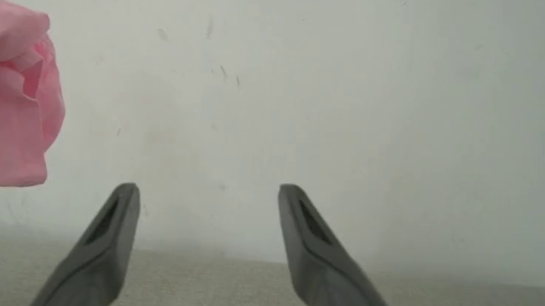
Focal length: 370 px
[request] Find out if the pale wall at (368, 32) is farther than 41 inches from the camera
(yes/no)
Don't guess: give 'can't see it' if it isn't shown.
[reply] no
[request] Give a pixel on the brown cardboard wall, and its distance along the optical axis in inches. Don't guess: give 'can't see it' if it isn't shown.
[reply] can't see it
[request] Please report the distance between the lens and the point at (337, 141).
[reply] About 18.8 inches from the camera.
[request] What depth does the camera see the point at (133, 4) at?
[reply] Roughly 17.3 inches from the viewpoint.
